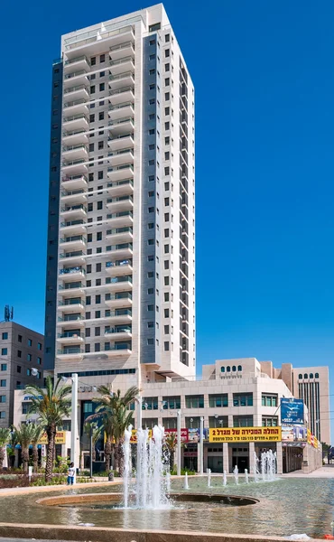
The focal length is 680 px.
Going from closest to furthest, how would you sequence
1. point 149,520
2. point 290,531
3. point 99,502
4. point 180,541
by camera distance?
point 180,541 < point 290,531 < point 149,520 < point 99,502

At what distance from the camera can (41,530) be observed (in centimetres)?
1759

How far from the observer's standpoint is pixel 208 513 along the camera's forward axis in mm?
25141

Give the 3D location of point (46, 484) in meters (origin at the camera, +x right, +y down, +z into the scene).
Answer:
(-8.21, 14.54, 46.44)

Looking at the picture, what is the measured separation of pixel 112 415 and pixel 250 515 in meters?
45.7

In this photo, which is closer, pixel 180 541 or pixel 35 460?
pixel 180 541

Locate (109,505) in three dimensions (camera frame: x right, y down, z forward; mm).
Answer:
(-2557, 10449, 30406)

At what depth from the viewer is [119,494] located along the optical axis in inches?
1382

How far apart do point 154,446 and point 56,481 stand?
9941mm

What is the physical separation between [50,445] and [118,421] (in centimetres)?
1448

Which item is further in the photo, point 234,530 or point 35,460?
point 35,460

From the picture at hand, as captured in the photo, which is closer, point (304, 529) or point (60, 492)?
point (304, 529)

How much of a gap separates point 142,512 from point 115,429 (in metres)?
42.5

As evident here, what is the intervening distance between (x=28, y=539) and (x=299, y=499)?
20.7 metres

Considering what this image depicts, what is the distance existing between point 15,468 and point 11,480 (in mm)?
25706

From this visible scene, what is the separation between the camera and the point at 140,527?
20703 millimetres

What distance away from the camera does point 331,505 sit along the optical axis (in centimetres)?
3017

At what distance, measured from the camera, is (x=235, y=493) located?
40.1 metres

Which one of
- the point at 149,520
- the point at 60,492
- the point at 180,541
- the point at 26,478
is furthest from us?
the point at 26,478

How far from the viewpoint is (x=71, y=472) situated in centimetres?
4622

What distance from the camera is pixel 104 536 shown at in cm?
1678

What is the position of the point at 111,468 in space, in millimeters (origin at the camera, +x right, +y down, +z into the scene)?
(-5935, 21086, 72875)

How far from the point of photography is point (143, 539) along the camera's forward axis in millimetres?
16359
